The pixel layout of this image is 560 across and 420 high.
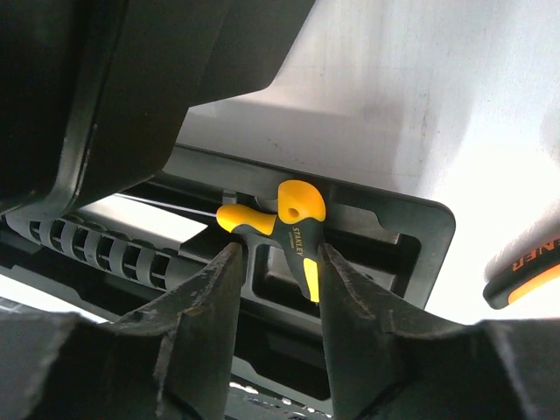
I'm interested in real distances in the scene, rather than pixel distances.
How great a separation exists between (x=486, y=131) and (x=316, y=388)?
0.534 feet

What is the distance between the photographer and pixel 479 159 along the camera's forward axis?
15.3 cm

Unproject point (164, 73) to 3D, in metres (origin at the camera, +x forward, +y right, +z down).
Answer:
(0.068, -0.024, -0.027)

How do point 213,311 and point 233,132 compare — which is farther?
point 233,132

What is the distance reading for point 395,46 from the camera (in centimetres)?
14.9

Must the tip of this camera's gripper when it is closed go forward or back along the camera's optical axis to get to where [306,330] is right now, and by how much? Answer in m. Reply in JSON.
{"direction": "forward", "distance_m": 0.067}

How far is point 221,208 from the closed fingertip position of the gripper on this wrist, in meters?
0.039

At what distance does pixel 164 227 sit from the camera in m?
0.224

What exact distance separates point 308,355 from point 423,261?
0.109m

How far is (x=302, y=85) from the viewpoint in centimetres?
16.8

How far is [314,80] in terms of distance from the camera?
16.5cm

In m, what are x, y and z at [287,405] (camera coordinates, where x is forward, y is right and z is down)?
(0.255, 0.003, 0.147)

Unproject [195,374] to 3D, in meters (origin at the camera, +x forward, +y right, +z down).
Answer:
(0.067, -0.017, 0.032)

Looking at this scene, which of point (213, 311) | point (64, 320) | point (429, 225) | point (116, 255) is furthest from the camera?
point (116, 255)

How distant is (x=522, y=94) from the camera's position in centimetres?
13.9

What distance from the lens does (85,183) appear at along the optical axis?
0.064 metres

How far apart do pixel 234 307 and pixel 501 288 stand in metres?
0.125

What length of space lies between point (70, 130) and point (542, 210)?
7.06 inches

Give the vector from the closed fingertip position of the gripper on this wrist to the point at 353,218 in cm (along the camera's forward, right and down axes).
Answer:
(3.1, 3.9, -1.2)

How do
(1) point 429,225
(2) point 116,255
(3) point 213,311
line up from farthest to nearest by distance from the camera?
1. (2) point 116,255
2. (1) point 429,225
3. (3) point 213,311

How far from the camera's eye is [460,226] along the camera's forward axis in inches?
6.54

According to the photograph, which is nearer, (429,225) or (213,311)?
(213,311)

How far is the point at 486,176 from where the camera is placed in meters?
0.154

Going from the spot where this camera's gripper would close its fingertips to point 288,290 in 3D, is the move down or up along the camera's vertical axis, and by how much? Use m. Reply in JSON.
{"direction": "down", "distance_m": 0.032}

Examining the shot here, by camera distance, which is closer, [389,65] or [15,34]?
[15,34]

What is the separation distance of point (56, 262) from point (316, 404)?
0.208 metres

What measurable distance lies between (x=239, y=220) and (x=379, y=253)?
0.075m
